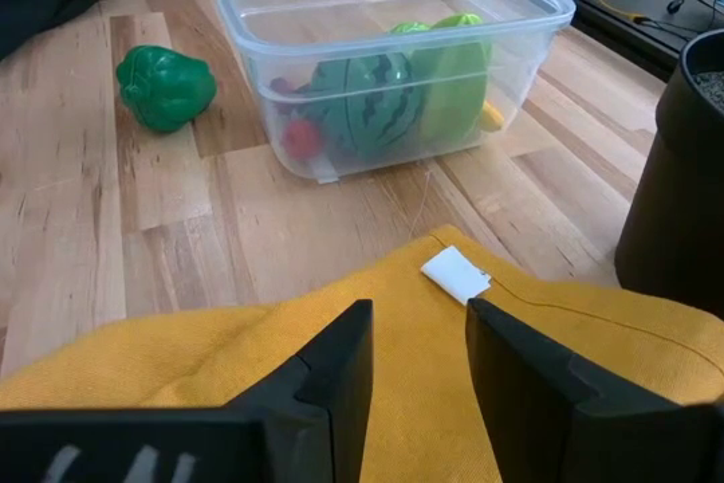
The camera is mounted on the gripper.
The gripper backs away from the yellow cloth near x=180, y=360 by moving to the right.
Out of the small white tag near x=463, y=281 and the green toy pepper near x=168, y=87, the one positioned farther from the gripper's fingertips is the green toy pepper.
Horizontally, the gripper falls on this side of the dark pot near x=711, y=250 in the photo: left
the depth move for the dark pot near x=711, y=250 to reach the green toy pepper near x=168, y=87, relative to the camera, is farther
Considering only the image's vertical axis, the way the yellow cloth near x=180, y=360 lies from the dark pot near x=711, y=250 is down.
